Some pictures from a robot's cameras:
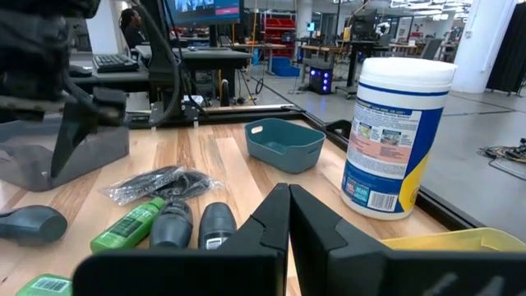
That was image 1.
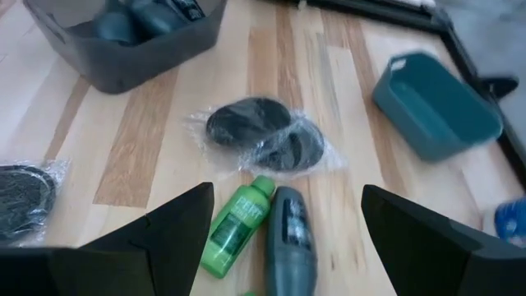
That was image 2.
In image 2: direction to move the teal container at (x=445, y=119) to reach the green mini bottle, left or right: left
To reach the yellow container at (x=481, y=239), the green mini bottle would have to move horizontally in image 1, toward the right.
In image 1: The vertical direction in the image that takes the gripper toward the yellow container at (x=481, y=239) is down.
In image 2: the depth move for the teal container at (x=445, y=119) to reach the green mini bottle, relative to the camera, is closer
